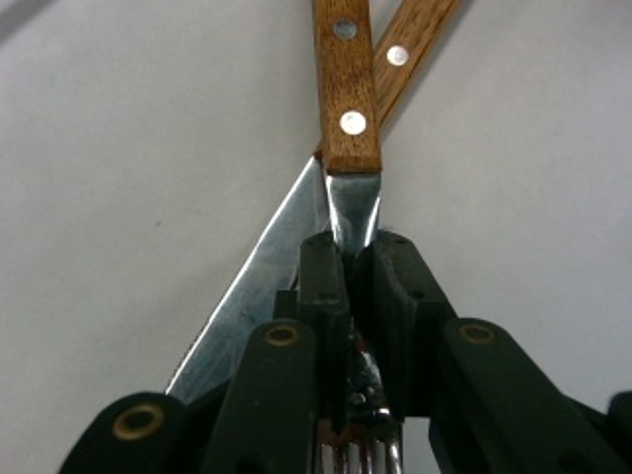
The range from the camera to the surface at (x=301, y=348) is 6 cm.
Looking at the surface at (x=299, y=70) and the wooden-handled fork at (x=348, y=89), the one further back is the surface at (x=299, y=70).
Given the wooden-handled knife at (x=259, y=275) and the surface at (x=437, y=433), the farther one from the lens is the wooden-handled knife at (x=259, y=275).
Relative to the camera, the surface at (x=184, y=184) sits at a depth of 12 cm.
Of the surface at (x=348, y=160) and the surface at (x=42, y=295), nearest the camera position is the surface at (x=348, y=160).
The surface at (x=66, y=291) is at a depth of 11 cm.
